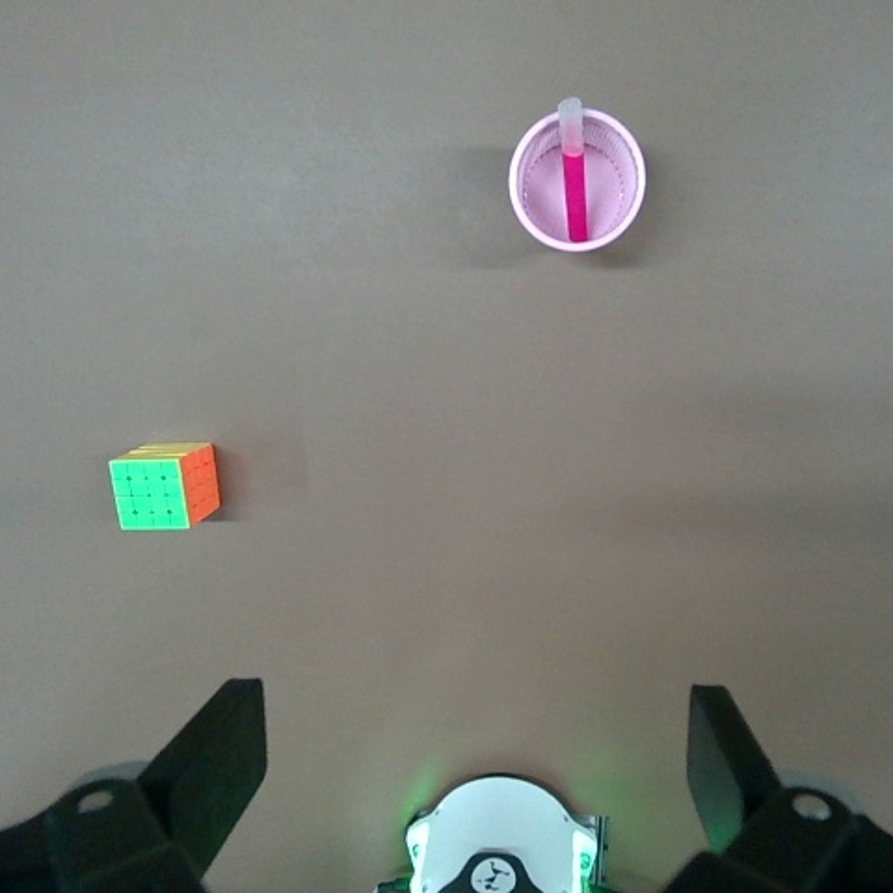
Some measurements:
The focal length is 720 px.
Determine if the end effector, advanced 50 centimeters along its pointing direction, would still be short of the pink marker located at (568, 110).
no
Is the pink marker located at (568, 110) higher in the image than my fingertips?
Yes.
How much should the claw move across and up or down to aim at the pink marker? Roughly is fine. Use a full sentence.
Along its own axes, the gripper should go toward the pink marker by 4 centimeters right and 25 centimeters up.
